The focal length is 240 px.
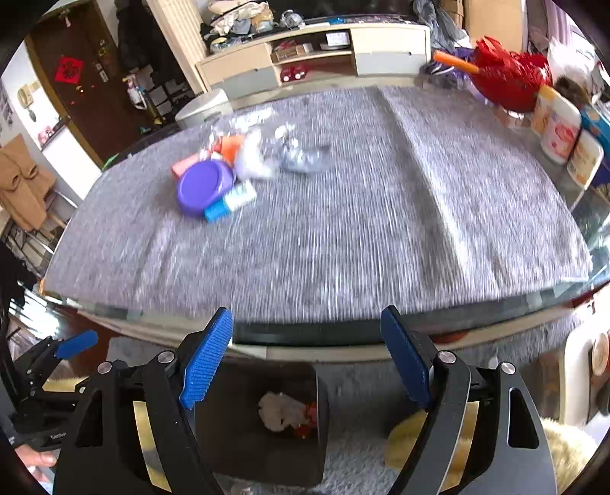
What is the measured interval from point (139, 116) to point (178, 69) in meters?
0.763

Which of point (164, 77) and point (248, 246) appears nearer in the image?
point (248, 246)

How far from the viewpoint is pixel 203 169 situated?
242 millimetres

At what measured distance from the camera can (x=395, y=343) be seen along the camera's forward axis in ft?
0.289

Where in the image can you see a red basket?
(507, 82)

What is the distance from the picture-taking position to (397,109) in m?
0.284

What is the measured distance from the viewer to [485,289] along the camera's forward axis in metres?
0.136

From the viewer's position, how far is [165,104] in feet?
5.144

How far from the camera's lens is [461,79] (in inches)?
33.84

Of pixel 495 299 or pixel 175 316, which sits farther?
pixel 175 316

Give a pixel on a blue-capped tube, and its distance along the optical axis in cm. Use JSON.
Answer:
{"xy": [230, 201], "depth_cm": 22.6}

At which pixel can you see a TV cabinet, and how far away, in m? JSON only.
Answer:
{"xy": [313, 54], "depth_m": 1.098}

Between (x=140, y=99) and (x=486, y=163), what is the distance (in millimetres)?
2478

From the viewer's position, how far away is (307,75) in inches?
50.12

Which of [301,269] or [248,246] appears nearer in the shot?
[301,269]

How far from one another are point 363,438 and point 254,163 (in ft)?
1.786

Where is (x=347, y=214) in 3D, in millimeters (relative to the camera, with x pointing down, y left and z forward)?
(-32, -37, 203)

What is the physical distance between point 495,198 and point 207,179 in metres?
0.308

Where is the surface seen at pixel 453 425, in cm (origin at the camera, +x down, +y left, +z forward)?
(4.6, -3.9, 3.9)

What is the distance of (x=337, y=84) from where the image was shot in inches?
47.64
